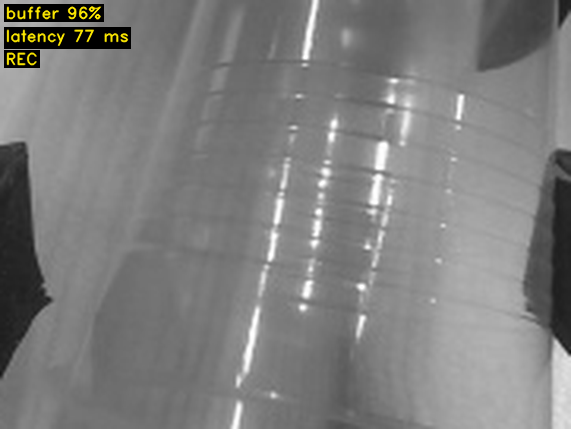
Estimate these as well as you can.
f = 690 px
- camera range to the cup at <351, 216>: 87 mm
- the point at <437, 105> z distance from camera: 92 mm
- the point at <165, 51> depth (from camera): 195 mm
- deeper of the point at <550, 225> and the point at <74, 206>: the point at <74, 206>
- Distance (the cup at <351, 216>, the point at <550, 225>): 27 mm
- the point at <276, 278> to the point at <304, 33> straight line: 33 mm
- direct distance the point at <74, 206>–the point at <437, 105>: 110 mm
